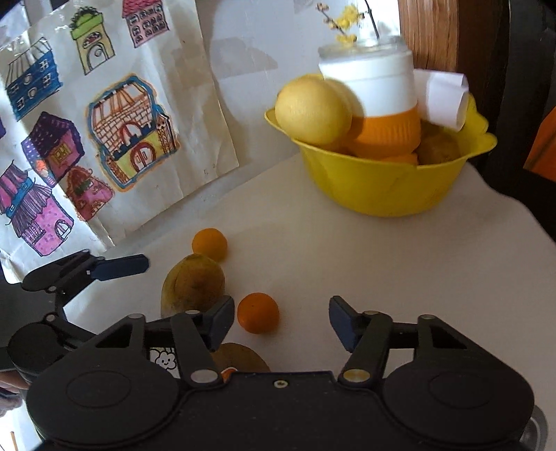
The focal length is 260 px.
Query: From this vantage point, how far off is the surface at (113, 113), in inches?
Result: 7.2 in
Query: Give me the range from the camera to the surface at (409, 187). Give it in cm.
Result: 18.3 cm
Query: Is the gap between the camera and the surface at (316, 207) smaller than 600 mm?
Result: yes
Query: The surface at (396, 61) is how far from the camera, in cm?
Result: 14.7 cm
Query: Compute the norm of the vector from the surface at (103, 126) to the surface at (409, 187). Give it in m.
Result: 0.273 m
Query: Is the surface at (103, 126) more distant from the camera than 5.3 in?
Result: yes
